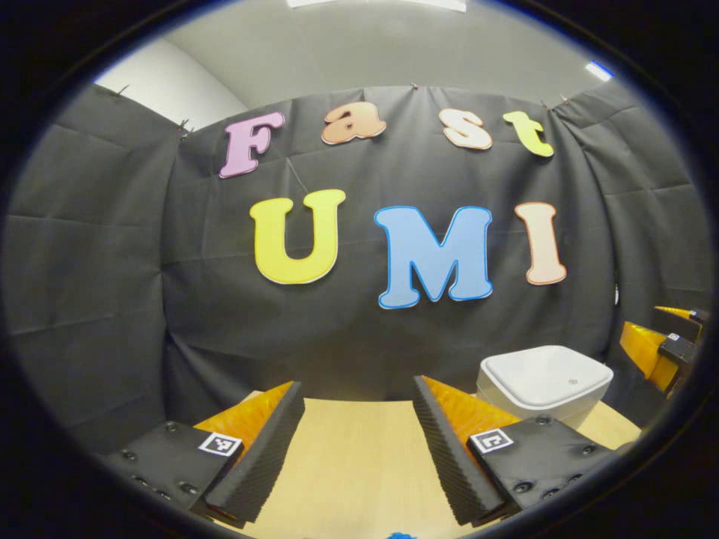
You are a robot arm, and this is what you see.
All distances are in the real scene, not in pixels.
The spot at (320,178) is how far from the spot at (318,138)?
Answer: 8.4 in
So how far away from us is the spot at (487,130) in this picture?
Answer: 27.2 in
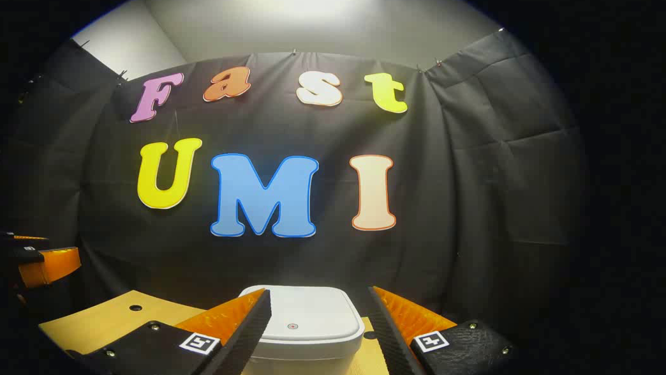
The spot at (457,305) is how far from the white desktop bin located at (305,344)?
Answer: 30.2 in
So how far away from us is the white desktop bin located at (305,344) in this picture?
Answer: 6.7 in
